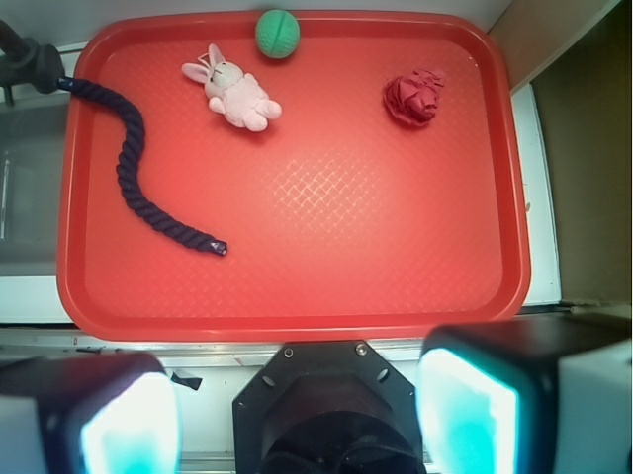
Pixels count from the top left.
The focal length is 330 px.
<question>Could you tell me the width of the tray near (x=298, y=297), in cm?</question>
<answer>25.3 centimeters</answer>
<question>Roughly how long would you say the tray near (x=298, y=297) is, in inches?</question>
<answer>15.8 inches</answer>
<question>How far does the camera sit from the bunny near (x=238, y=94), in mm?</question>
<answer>265 millimeters</answer>
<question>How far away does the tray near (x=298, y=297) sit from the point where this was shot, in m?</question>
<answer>0.280 meters</answer>
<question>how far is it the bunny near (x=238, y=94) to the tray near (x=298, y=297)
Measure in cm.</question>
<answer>17.7 centimeters</answer>
